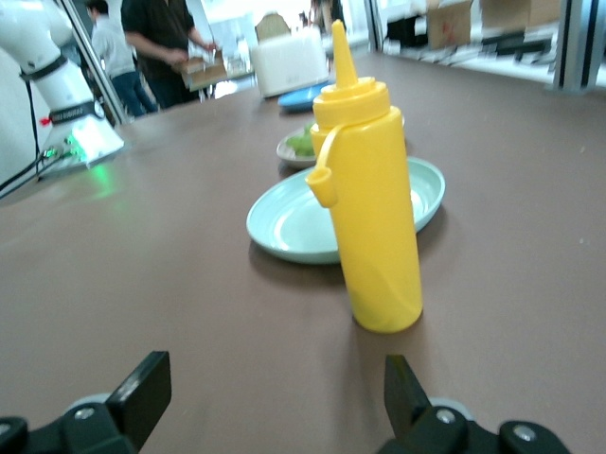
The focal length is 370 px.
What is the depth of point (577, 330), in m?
0.204
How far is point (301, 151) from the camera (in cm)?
54.6
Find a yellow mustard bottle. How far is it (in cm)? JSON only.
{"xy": [358, 180], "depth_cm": 17.8}
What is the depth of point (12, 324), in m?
0.363
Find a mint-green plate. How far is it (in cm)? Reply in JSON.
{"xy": [289, 224], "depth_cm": 38.8}
